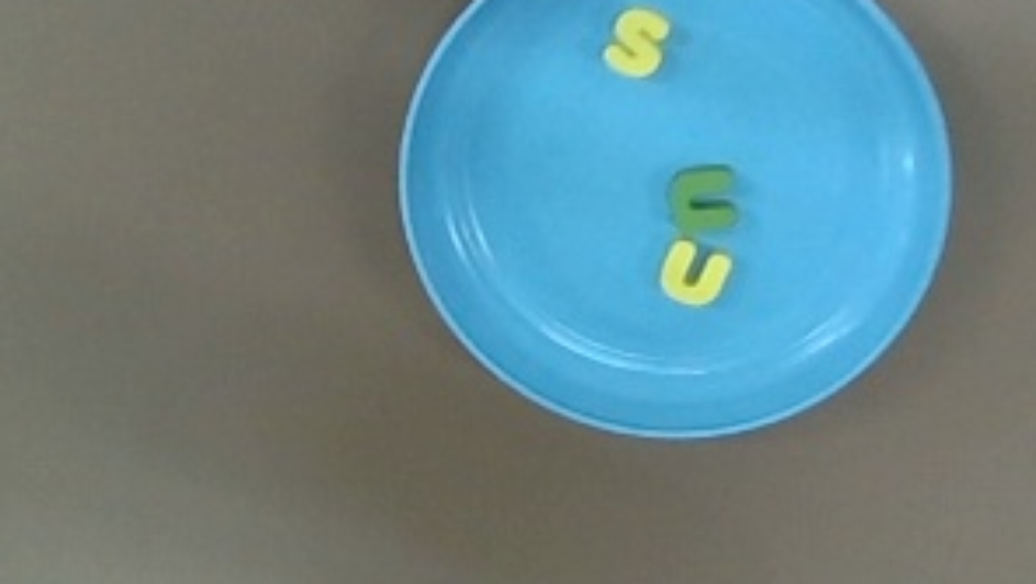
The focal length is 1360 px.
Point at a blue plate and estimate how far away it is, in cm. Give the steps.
Position in the image: (565, 243)
Opposite edges: (404, 180), (950, 180)
Apparent size = 950 - 404 = 546 px
True size: about 19.5 cm
Depth = focal length * true size / apparent size = 1360 * 19.5 / 546 = 48.6 cm
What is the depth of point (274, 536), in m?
0.576
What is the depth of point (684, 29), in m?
0.486
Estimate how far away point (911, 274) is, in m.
0.495
